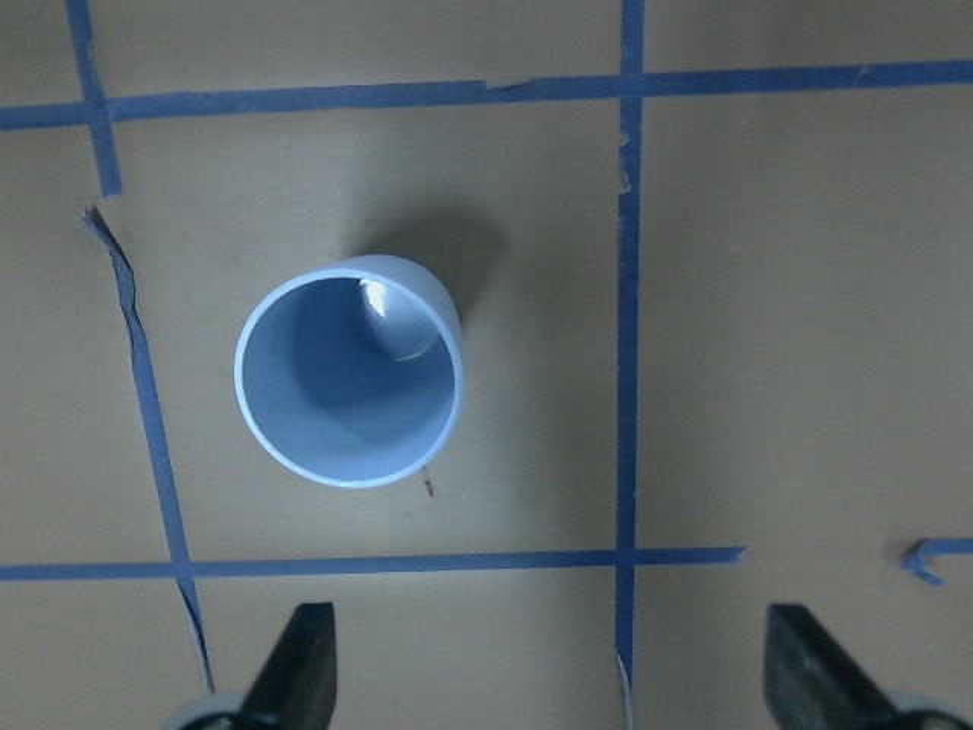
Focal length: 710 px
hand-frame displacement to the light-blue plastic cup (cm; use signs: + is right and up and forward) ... (-8, 4, 18)
